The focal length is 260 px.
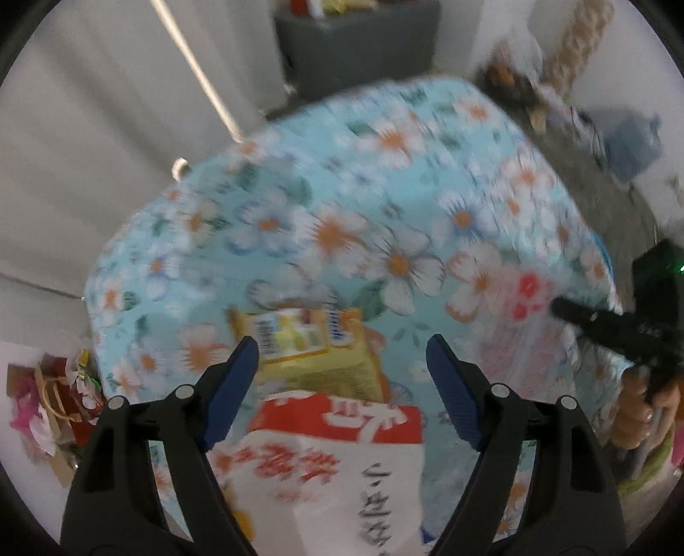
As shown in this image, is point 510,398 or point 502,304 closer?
point 510,398

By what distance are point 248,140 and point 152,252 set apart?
171mm

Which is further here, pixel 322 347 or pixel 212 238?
pixel 212 238

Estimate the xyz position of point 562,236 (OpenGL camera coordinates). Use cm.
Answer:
(24.7, 4.0, -21.9)

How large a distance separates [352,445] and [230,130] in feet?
3.085

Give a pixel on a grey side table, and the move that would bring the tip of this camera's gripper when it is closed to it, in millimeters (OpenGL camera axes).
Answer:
(359, 47), offset (47, 694, -430)

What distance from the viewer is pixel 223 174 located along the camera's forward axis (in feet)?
0.834

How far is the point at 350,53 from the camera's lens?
566 millimetres

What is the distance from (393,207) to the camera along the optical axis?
22.7 centimetres

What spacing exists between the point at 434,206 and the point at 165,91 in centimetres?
78.5

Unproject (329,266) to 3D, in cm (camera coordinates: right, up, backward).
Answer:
(-1.2, 0.5, -22.0)

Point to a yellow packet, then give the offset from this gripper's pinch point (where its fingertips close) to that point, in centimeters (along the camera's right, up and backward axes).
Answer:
(308, 347), offset (-2.7, -2.2, -6.3)

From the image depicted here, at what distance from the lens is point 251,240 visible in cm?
23.1

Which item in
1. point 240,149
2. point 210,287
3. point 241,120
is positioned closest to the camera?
point 210,287

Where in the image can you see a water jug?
(637, 141)

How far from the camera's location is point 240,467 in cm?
12.2

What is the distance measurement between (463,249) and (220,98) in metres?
0.842

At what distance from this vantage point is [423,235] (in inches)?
8.65

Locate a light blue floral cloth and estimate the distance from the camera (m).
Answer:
(342, 205), 0.231 m

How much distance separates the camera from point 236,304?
21.8cm

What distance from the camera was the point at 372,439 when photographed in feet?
0.485
